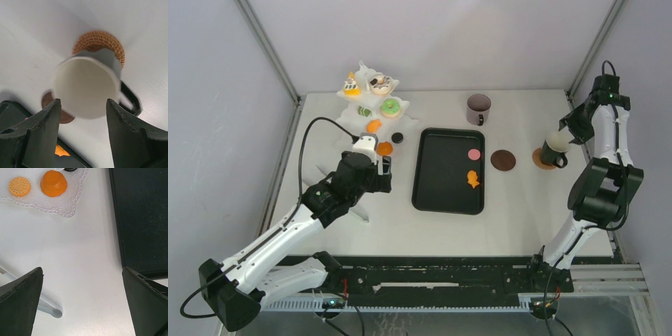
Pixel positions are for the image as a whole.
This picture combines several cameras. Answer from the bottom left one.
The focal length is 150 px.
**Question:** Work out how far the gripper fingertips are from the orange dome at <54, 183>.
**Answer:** About 258 millimeters straight-line.

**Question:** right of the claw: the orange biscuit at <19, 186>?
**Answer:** Nope

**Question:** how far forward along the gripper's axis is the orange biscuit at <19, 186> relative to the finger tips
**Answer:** Estimated 250 millimeters.

